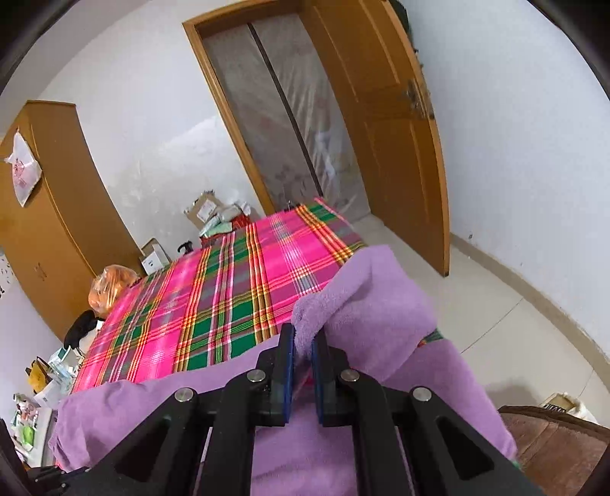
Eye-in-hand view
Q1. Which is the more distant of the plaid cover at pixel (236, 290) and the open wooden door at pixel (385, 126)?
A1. The farther one is the open wooden door.

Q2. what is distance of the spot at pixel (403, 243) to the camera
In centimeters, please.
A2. That's 149.5 centimeters.

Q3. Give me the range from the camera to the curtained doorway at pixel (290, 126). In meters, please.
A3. Roughly 1.509 meters from the viewpoint.

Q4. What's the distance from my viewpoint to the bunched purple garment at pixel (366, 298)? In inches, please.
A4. 5.5 inches from the camera.

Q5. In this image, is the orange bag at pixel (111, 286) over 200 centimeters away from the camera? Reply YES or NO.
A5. NO.

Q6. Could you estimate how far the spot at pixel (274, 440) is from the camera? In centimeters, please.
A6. That's 15.8 centimeters.

